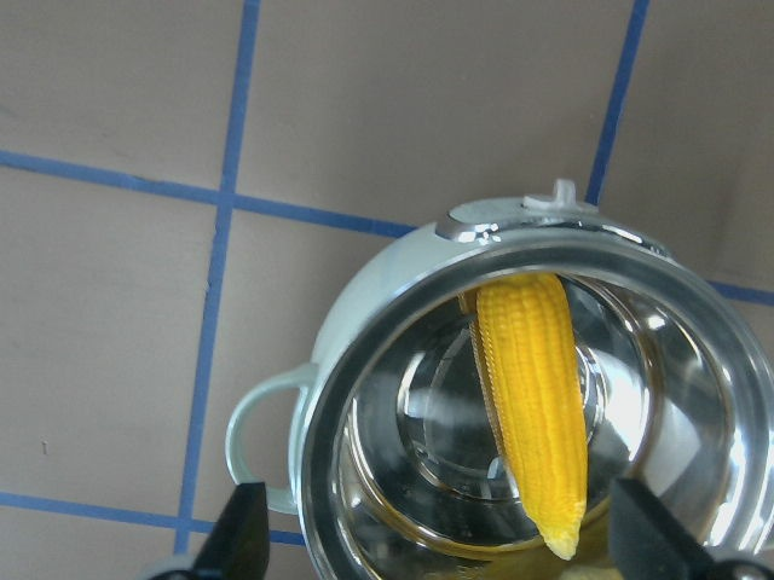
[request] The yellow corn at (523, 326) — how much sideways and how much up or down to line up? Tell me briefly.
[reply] Move 57 millimetres right and 25 millimetres up.
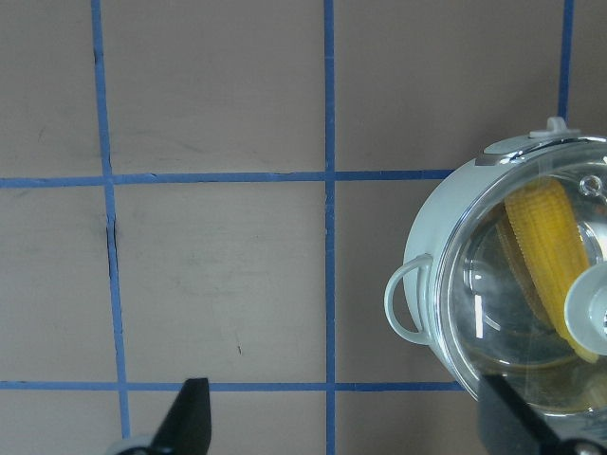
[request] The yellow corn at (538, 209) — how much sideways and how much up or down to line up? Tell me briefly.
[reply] Move 184 millimetres right and 52 millimetres up.
